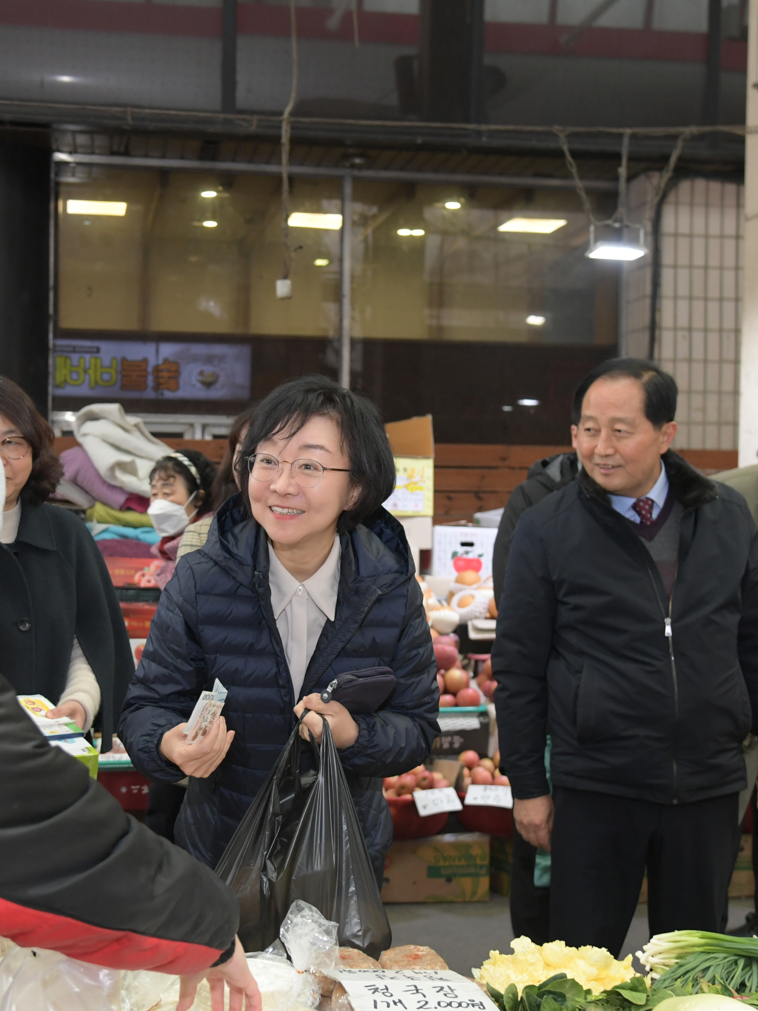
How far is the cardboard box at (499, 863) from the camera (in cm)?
436.3
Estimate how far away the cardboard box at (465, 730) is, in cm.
452.7
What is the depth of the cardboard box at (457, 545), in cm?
523.4
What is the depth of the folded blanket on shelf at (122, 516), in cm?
602.3
